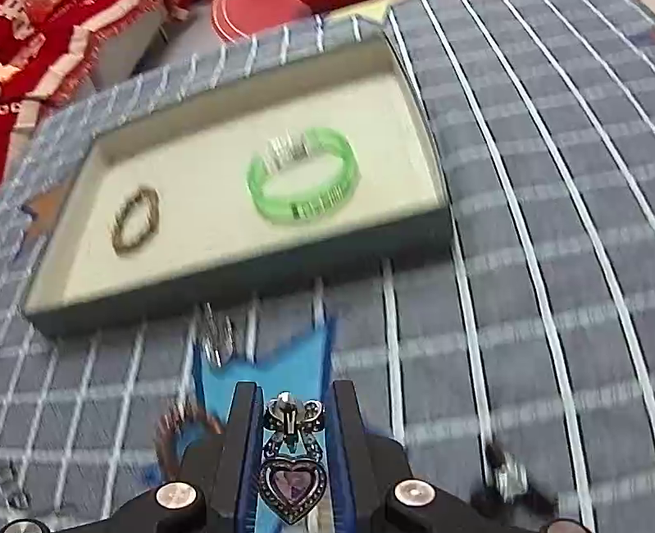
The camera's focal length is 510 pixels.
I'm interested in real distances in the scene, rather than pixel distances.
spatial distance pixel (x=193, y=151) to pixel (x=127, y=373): 208 millimeters
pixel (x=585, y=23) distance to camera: 374 millimeters
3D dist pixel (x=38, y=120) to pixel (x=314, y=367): 1265 millimeters
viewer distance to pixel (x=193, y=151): 414 millimeters
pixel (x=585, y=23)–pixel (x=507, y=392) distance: 353 millimeters
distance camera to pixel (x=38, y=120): 1158 millimeters
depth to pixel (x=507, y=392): 214 millimeters
